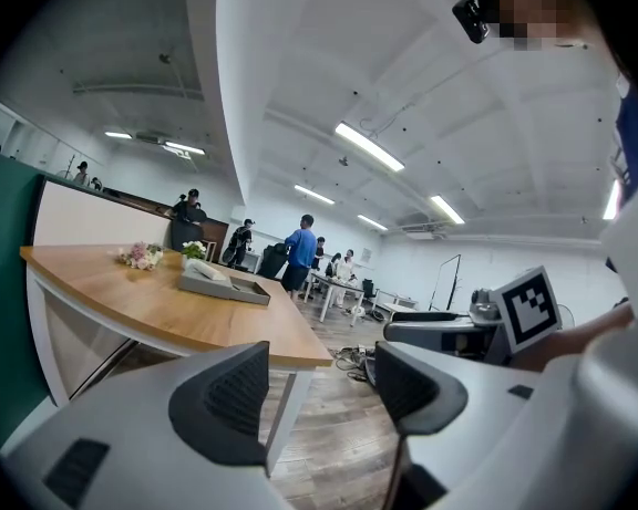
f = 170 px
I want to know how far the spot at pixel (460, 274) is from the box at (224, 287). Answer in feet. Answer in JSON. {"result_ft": 17.3}
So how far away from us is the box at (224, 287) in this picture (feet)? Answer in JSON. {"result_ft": 1.8}
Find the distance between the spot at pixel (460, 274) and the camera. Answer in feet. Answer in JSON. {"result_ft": 12.2}
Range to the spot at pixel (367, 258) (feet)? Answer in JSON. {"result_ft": 20.7}
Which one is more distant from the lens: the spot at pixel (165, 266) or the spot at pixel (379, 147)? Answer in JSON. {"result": "spot at pixel (379, 147)"}
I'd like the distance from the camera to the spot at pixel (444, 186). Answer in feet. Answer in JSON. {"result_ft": 10.8}
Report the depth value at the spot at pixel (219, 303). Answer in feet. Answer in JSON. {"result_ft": 1.6}
